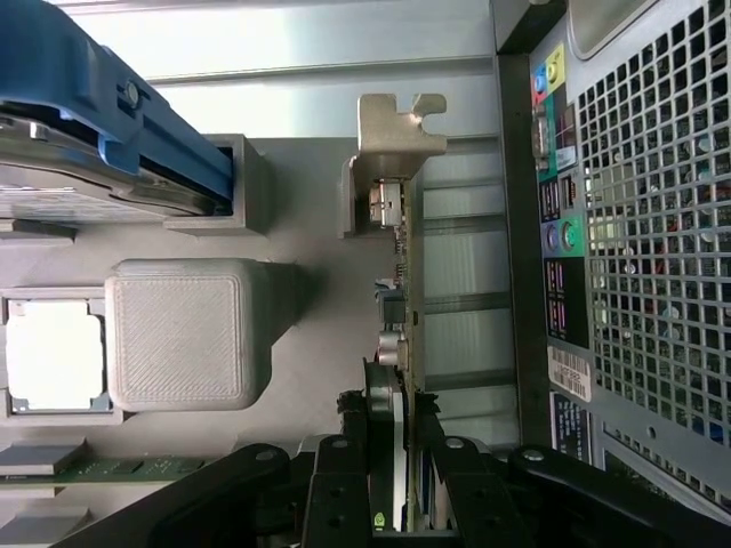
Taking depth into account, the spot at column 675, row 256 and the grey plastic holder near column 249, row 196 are 15cm apart.
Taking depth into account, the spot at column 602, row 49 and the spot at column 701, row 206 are 7cm apart.
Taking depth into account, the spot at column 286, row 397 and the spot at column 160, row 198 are 12cm apart.
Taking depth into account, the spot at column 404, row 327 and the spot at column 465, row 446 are 5cm apart.
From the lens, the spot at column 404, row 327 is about 15cm away.
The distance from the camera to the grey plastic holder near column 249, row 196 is 19cm.
